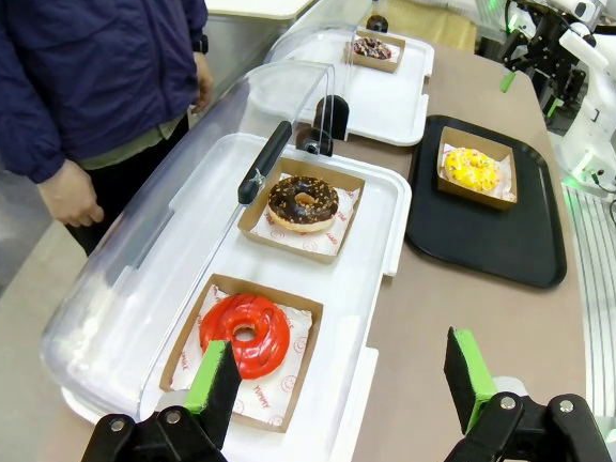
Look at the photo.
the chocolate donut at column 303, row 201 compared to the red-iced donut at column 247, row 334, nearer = The red-iced donut
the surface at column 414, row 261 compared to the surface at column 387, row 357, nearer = The surface at column 387, row 357
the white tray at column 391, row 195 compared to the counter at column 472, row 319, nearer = The counter
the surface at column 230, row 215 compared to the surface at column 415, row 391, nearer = The surface at column 415, row 391
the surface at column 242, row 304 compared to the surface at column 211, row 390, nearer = The surface at column 211, row 390
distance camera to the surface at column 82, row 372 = 13.8 in
